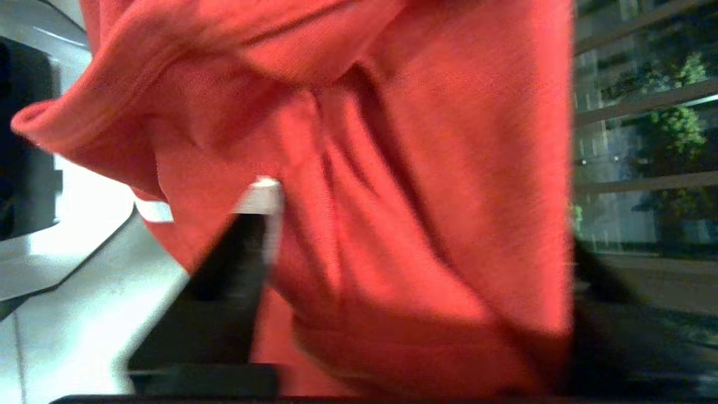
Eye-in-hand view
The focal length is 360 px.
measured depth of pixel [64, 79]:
56.5 cm
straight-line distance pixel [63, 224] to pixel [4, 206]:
6.8 cm
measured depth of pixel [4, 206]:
49.5 cm
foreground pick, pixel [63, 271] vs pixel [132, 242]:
pixel [63, 271]
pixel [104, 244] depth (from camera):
59.2 cm
